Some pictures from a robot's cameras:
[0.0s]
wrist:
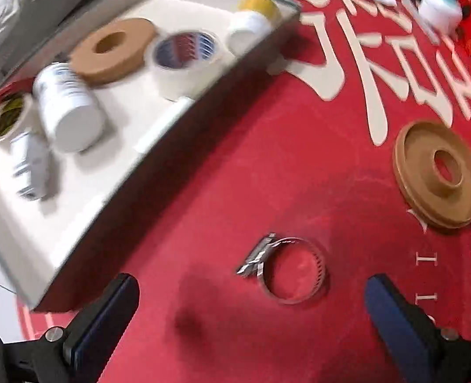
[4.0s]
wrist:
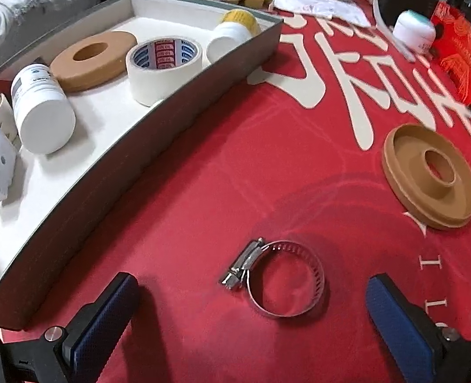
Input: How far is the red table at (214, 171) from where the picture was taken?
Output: The range from the camera to the red table at (214, 171) is 150 mm.
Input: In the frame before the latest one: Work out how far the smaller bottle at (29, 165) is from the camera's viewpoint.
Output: The smaller bottle at (29, 165) lies at roughly 139 mm from the camera.
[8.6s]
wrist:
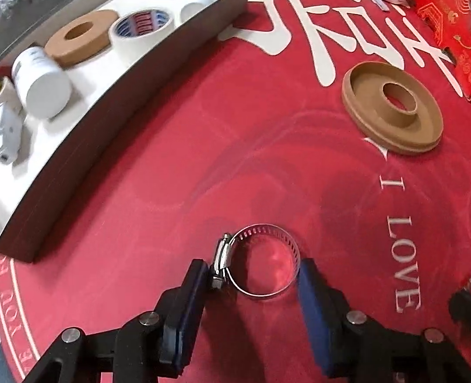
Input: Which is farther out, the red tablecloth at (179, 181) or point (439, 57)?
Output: Of the red tablecloth at (179, 181) and point (439, 57), the more distant from the viewpoint is point (439, 57).
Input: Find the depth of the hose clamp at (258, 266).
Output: From where the picture was taken, the hose clamp at (258, 266) is about 129 mm away.
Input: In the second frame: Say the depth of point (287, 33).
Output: In camera coordinates, point (287, 33) has a depth of 257 mm.
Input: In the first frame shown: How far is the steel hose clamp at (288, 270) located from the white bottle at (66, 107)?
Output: The direct distance between the steel hose clamp at (288, 270) and the white bottle at (66, 107) works out to 165 mm.
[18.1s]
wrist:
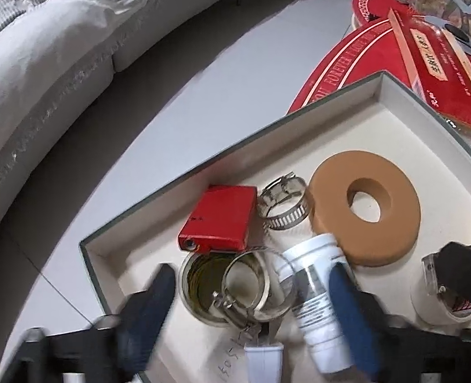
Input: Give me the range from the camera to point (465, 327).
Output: The z-distance from the camera to point (465, 327) is 122 mm.
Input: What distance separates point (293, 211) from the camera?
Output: From where the picture was taken, point (293, 211) is about 157 mm away.
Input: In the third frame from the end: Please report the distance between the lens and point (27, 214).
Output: Seen from the camera, point (27, 214) lies at a depth of 124 mm.
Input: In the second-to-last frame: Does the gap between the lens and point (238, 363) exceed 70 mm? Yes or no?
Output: yes
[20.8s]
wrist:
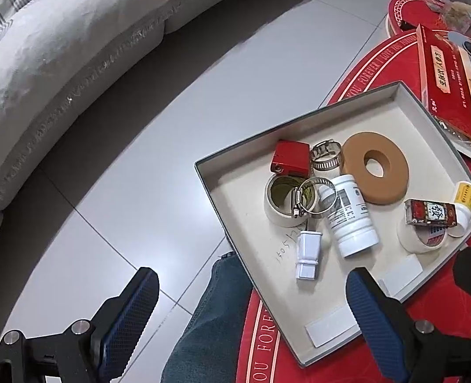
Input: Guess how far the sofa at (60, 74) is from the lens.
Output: The depth of the sofa at (60, 74) is 518 mm.
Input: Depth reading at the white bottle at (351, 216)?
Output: Judging by eye, the white bottle at (351, 216) is 217 mm from the camera.
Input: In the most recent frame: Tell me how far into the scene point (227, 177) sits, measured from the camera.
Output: The distance between the camera and point (227, 177) comes out to 280 mm.
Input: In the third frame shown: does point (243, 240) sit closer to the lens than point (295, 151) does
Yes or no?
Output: yes
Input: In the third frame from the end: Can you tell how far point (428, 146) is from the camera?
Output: Point (428, 146) lies at roughly 148 mm from the camera.
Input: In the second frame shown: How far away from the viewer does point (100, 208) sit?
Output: The scene depth at point (100, 208) is 123 mm.
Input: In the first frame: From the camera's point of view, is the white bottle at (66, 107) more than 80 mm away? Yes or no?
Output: yes
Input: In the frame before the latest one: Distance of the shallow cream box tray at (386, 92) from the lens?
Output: The shallow cream box tray at (386, 92) is at a depth of 218 mm.
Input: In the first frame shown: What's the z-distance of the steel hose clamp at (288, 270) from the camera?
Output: The camera sees the steel hose clamp at (288, 270) at a depth of 142 mm.
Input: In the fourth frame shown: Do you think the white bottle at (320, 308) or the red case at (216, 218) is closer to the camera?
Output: Of the white bottle at (320, 308) and the red case at (216, 218), the camera is closer to the white bottle.
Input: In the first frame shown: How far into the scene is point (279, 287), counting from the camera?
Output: Point (279, 287) lies at roughly 138 mm from the camera.
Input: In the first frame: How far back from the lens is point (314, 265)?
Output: From the lens, point (314, 265) is about 142 mm away.
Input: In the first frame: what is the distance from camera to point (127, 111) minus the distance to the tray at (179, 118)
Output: The range offset of point (127, 111) beyond the tray at (179, 118) is 43 mm.
